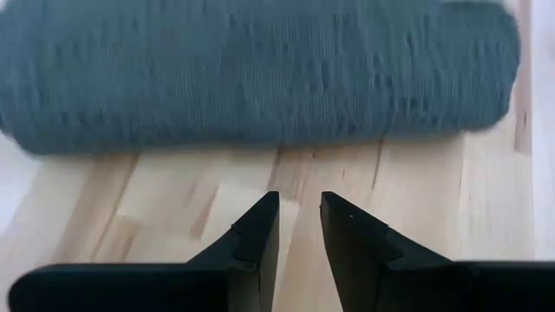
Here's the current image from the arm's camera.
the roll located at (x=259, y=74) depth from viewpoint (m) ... 0.121
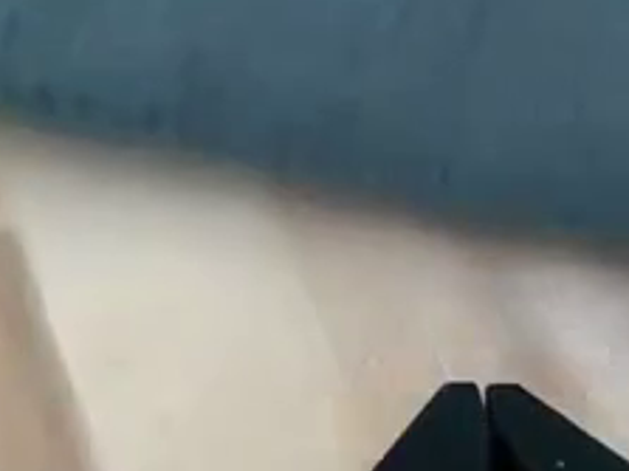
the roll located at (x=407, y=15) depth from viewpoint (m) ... 0.157
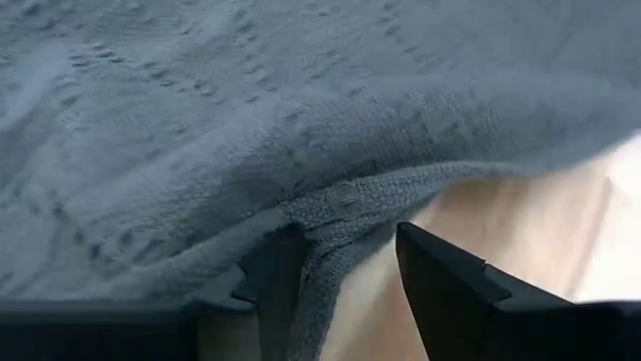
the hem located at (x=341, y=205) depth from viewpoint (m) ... 0.109
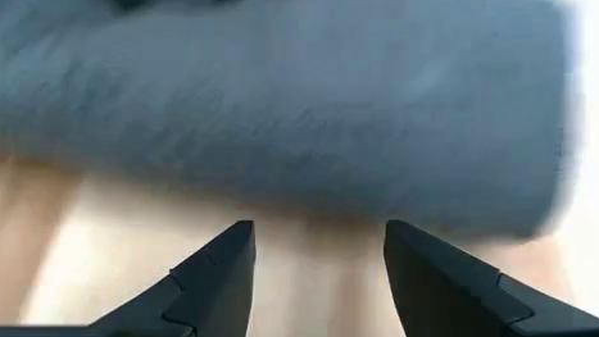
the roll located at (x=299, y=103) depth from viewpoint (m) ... 0.121
